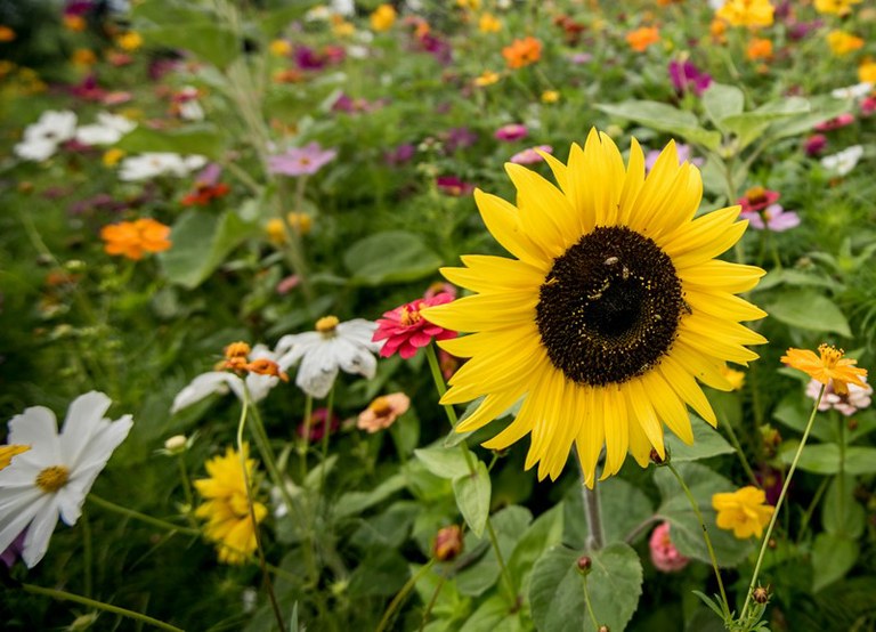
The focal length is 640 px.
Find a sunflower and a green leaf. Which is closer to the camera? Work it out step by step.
Sunflower: at (598, 308), depth ≈ 27.0 cm
Green leaf: at (664, 120), depth ≈ 36.0 cm
Compare the depths: 27.0 < 36.0
Closer: sunflower
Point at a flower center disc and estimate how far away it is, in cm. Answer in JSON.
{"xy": [609, 307], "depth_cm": 27.0}
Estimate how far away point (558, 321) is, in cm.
26.8
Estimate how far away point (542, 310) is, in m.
0.27
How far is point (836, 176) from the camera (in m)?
0.51
